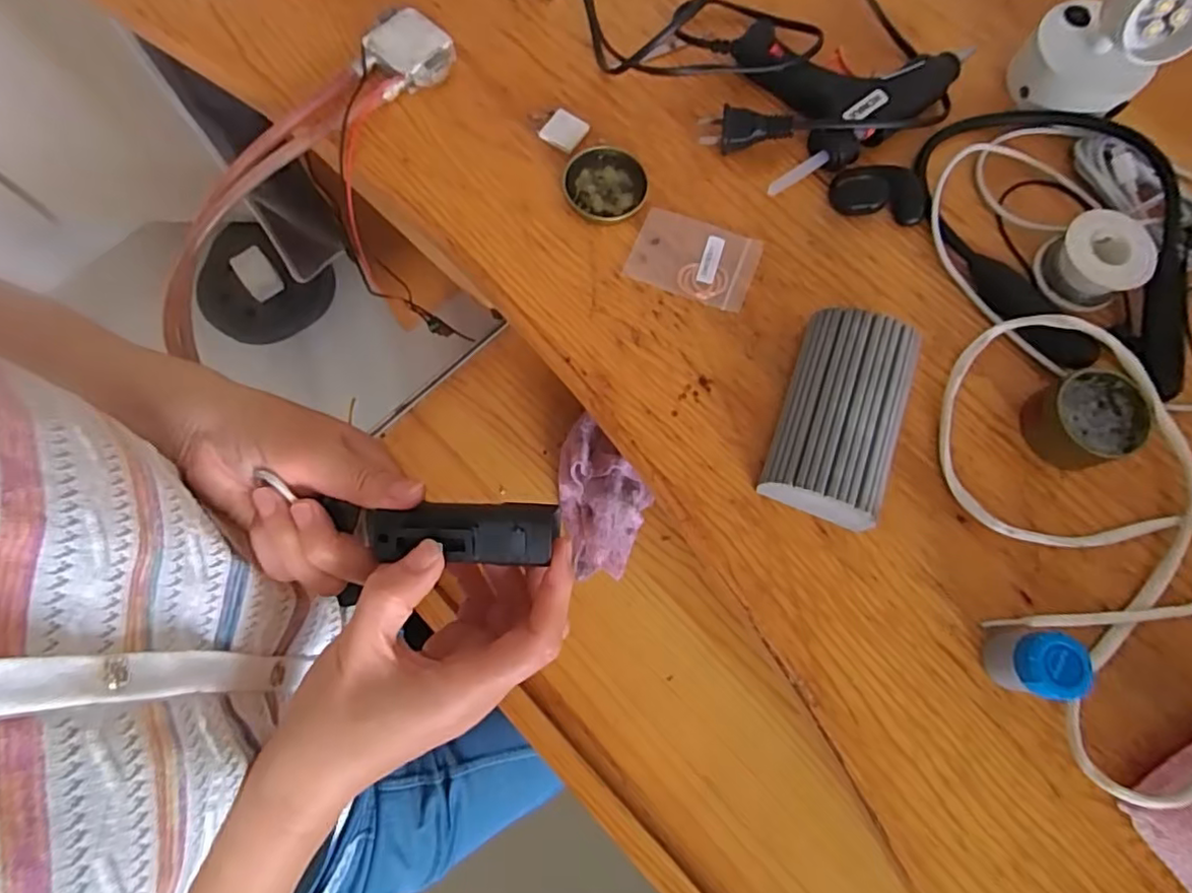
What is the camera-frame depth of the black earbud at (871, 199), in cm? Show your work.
Opposite edges: (829, 184), (926, 199)
Physical span across the view ≈ 6.1 cm
Span in the image = √((926 − 829)² + (199 − 184)²) = 98 px
Focal length ≈ 620 px
Distance from the camera = focal length × physical span / span in the image = 620 × 6.1 / 98 = 38.6 cm
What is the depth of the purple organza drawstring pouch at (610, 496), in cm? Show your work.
Opposite edges: (584, 412), (598, 572)
Physical span across the view ≈ 11.1 cm
Span in the image = √((598 − 584)² + (572 − 412)²) = 161 px
Distance from the camera = focal length × physical span / span in the image = 620 × 11.1 / 161 = 42.7 cm
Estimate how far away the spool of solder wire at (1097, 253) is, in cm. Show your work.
Opposite edges: (1035, 263), (1157, 263)
Physical span across the view ≈ 7.1 cm
Span in the image = 1157 − 1035 = 122 px
Distance from the camera = focal length × physical span / span in the image = 620 × 7.1 / 122 = 36.1 cm
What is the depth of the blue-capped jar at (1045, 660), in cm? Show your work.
Opposite edges: (982, 660), (1094, 671)
Physical span across the view ≈ 5.4 cm
Span in the image = √((1094 − 982)² + (671 − 660)²) = 113 px
Distance from the camera = focal length × physical span / span in the image = 620 × 5.4 / 113 = 29.6 cm
